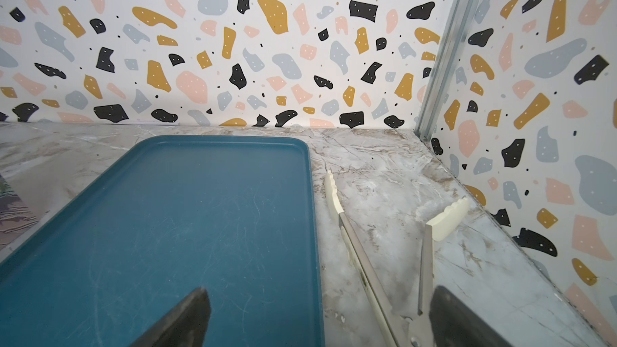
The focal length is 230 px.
I need to center on the dark teal tray at (x=197, y=213). Shift left or right?
(A) left
(B) right
Answer: (A)
Along the gripper's forward direction, how far do the fingertips have left to the dark teal tray at (x=197, y=213)?
(A) 0.150 m
(B) 0.293 m
Answer: (A)
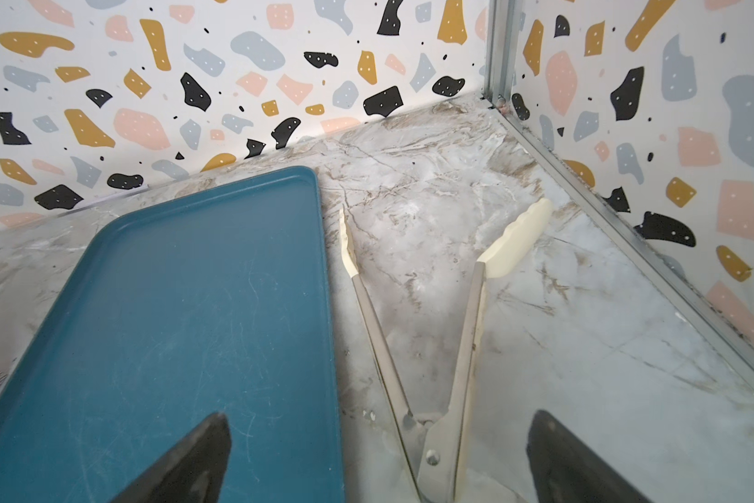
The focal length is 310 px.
I need to center on the dark teal tray at (x=185, y=328). Shift left or right?
(A) left
(B) right
Answer: (A)
Along the gripper's forward direction, how far do the fingertips have left to the dark teal tray at (x=185, y=328)?
(A) 0.062 m
(B) 0.095 m
(C) 0.219 m
(D) 0.144 m
Answer: (D)
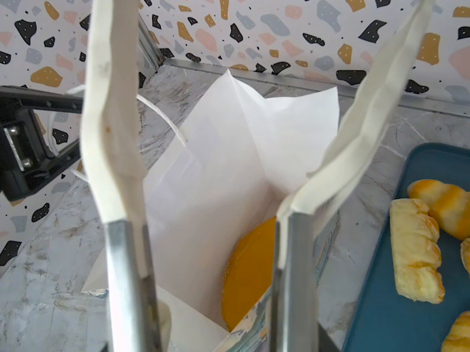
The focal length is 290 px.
I need to center on the croissant at (x=459, y=209). Shift left or right?
(A) right
(B) left
Answer: (A)
Along the gripper's forward direction, how far do the fingertips have left to the croissant at (x=459, y=209)?
(A) 0.223 m
(B) 0.112 m
(C) 0.056 m
Answer: (A)
